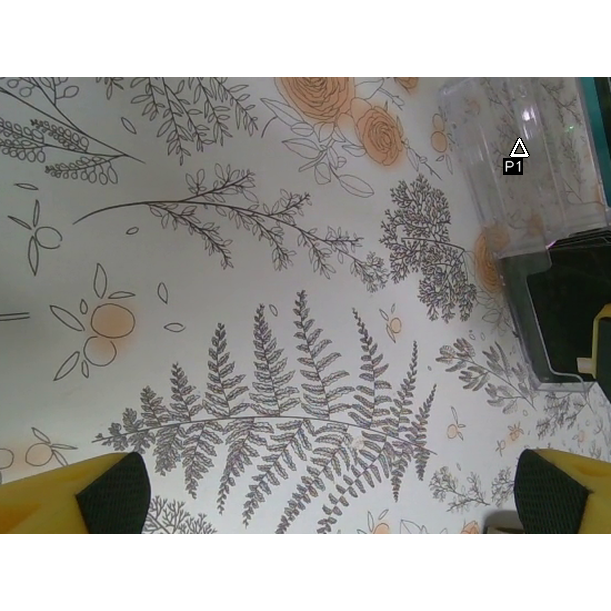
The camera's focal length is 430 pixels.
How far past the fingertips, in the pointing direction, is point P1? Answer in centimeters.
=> 22.5 cm
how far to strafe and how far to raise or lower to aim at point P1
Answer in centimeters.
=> 12.3 cm right, 4.7 cm up
